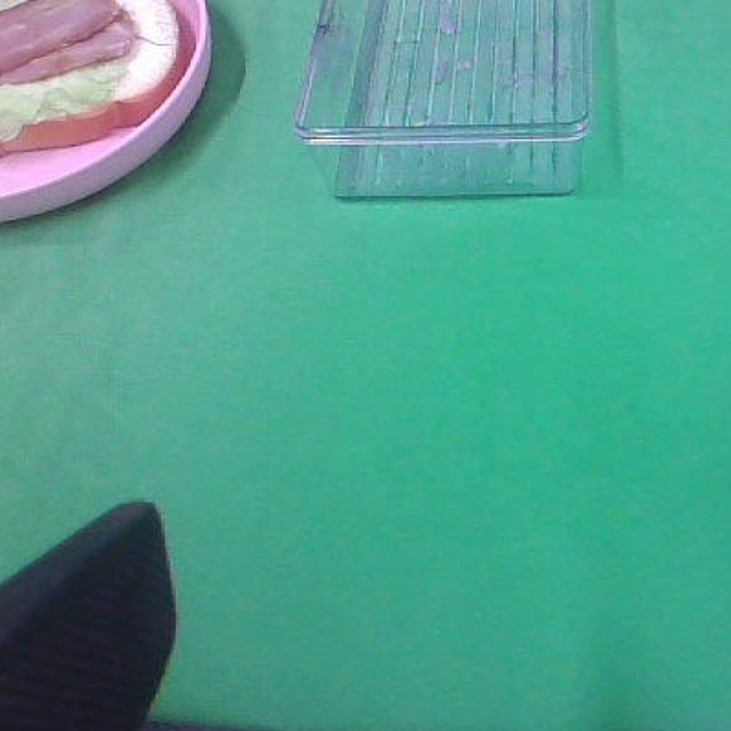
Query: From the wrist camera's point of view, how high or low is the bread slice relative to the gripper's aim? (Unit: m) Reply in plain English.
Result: Just 0.023 meters up.
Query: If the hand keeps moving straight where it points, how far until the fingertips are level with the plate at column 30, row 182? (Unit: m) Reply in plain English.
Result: Estimated 0.353 meters.
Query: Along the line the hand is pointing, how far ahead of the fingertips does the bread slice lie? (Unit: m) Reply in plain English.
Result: I'd say 0.389 meters.
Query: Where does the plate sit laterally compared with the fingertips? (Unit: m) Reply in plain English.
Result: Just about 0.226 meters to the left.
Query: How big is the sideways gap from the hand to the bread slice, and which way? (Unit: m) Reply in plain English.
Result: My estimate is 0.169 meters to the left.
